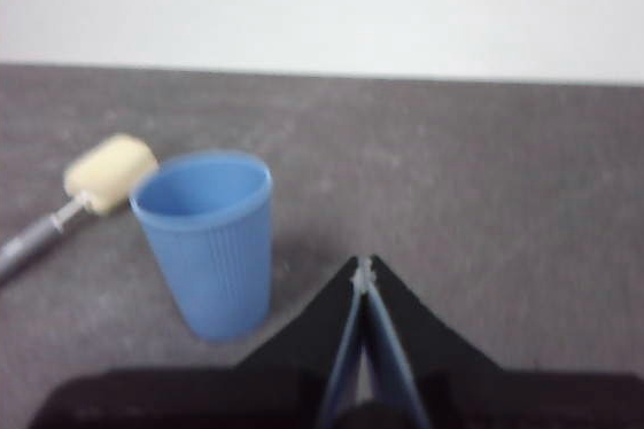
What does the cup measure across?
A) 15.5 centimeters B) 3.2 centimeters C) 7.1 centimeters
C
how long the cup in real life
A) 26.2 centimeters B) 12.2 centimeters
B
